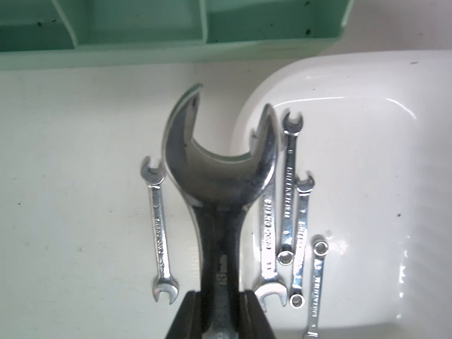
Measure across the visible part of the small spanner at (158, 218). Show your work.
Actual size ≈ 10.8 cm
Endpoints: (153, 166), (166, 292)
Size in the image = √((166 - 153)² + (292 - 166)²) = 127 px
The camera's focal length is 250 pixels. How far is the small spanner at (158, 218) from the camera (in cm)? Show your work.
Depth = focal length · actual size / size in the image = 250 · 10.8 / 127 = 21.3 cm
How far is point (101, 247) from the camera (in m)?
0.219
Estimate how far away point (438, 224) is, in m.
0.192
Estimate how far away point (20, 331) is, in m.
0.237
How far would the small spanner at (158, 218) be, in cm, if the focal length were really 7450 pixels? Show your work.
Depth = focal length · actual size / size in the image = 7450 · 10.8 / 127 = 633.5 cm
